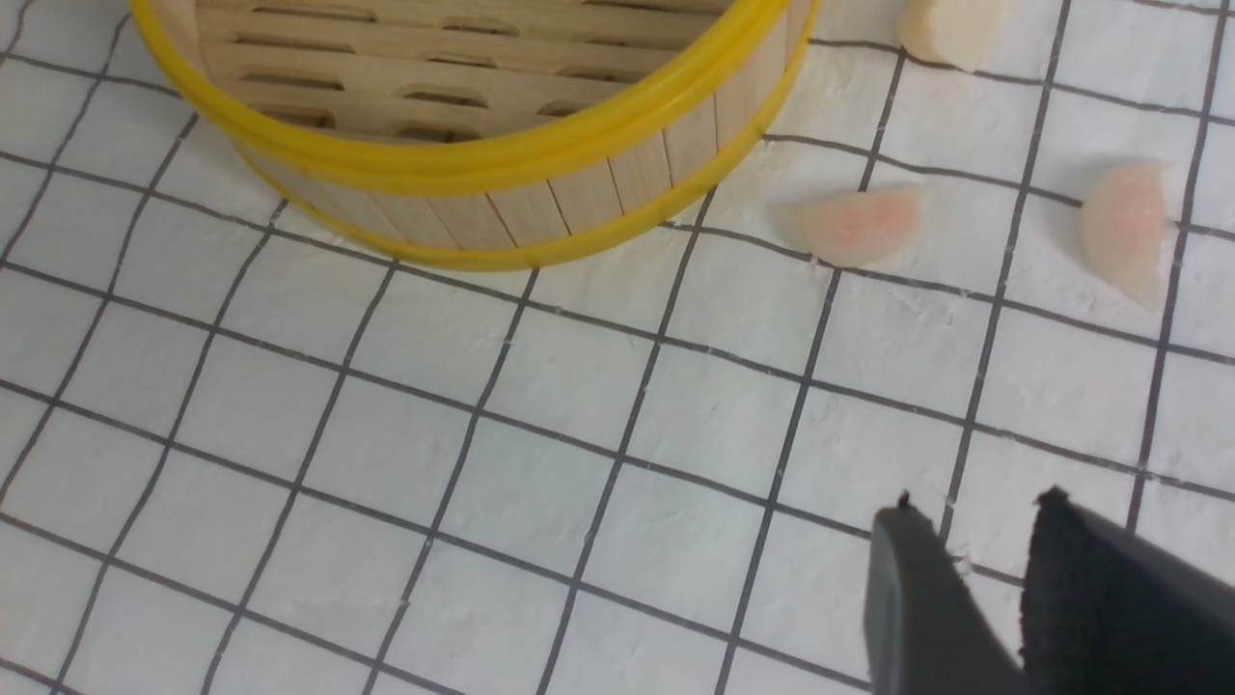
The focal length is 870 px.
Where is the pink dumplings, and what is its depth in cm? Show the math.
Pixel: (854, 227)
Endpoints: (797, 237), (920, 222)
Size in pixels = √((920 - 797)² + (237 - 222)²) = 124 px
Physical size ≈ 3.8 cm
Distance = focal length × physical size / size in pixels = 870 × 3.8 / 124 = 26.7 cm
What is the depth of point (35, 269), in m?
0.32
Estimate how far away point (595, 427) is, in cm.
27.6
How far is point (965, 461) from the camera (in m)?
0.26
